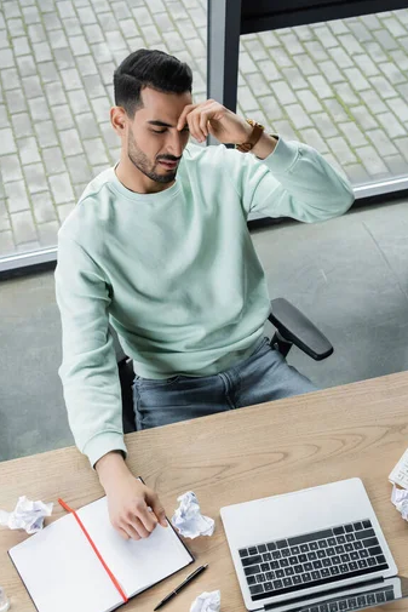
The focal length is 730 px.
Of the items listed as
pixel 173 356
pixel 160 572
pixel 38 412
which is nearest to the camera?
pixel 160 572

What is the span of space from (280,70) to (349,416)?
185 cm

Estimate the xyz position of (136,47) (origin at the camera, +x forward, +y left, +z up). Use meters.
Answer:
(3.09, 0.28, 1.08)

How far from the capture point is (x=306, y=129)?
10.9 ft

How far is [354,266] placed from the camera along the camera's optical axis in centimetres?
322

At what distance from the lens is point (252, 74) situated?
119 inches

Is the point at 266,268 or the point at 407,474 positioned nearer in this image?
the point at 407,474

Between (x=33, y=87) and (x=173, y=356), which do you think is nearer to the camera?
(x=173, y=356)

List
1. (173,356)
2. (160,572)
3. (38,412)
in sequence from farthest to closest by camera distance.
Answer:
1. (38,412)
2. (173,356)
3. (160,572)

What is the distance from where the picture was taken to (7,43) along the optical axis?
9.98 ft

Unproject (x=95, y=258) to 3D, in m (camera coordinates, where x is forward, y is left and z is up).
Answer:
(1.76, 0.26, 0.11)

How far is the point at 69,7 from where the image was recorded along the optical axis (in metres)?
3.03

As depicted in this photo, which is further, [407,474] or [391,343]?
[391,343]

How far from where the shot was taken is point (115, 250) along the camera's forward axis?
179 cm

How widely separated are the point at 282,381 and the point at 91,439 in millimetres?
640

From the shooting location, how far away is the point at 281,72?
311 centimetres

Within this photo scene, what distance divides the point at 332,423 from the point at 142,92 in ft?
2.84

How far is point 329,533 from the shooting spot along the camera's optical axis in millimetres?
1541

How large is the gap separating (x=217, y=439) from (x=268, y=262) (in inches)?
64.7

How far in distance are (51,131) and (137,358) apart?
155cm

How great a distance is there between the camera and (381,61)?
10.6 feet

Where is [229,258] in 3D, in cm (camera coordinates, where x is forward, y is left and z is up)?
(189, -7, 12)

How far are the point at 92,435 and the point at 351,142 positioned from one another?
7.42 feet
